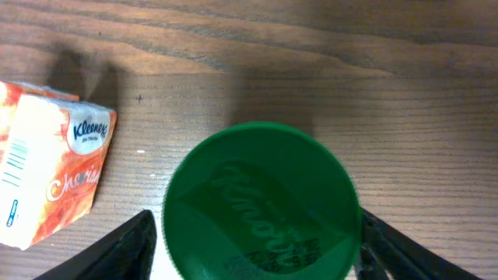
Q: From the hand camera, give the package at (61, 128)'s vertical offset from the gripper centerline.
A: up by 2.5 cm
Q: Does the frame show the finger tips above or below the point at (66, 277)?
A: above
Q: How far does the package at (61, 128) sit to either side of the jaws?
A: left by 9.0 cm
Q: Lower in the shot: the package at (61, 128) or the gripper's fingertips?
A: the gripper's fingertips
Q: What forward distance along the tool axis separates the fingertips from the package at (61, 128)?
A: about 3.9 cm
